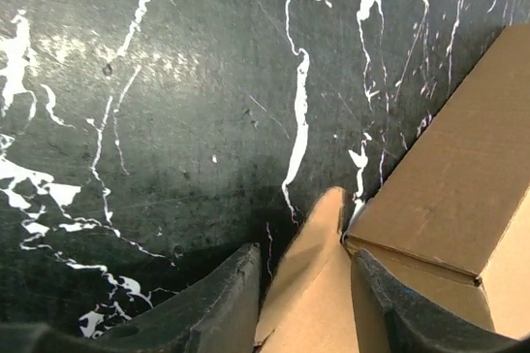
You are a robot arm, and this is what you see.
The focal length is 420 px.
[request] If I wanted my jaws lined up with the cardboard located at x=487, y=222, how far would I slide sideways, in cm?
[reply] Approximately 6.9 cm to the right.
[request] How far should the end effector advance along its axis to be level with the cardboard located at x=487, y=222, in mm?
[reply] Estimated 13 mm.
